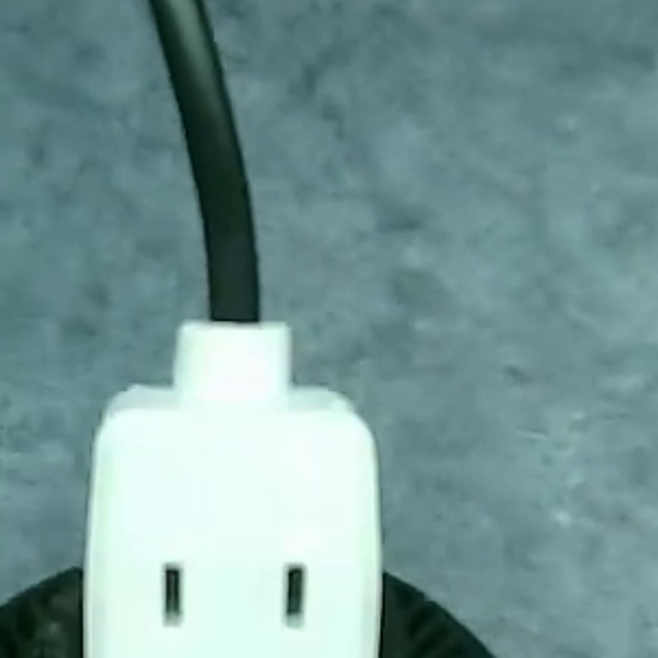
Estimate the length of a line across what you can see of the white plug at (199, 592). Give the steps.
Real size ≈ 3.2 cm
Endpoints: (85, 589), (378, 597)
Apparent size = √((378 − 85)² + (597 − 589)²) = 293 px
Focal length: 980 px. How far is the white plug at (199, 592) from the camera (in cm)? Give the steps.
Distance from the camera = focal length × real size ÷ apparent size = 980 × 3.2 ÷ 293 = 10.7 cm
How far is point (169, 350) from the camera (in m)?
0.149
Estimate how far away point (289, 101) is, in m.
0.139
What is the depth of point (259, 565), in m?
0.104
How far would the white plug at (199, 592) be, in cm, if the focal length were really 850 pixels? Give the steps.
Distance from the camera = focal length × real size ÷ apparent size = 850 × 3.2 ÷ 293 = 9.3 cm
